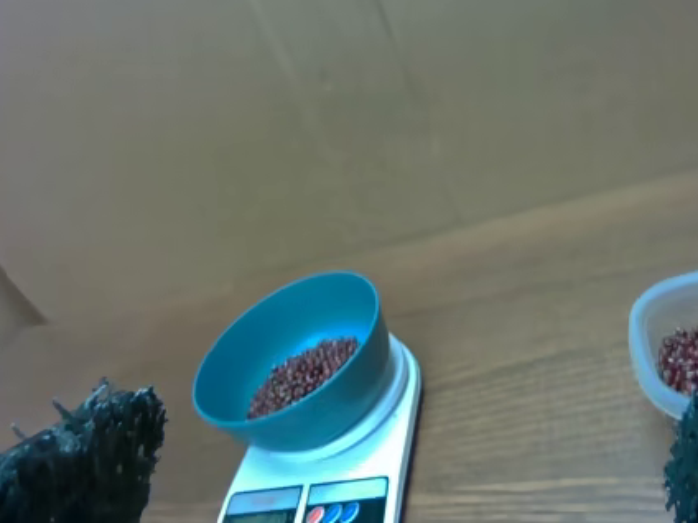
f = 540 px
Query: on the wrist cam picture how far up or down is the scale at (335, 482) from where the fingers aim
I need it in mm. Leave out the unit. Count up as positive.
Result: -272
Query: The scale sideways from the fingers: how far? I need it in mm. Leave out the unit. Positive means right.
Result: -68
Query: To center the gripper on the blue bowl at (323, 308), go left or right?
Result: left
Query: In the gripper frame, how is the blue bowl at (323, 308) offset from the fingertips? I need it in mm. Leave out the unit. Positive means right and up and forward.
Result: -97, -213, 359
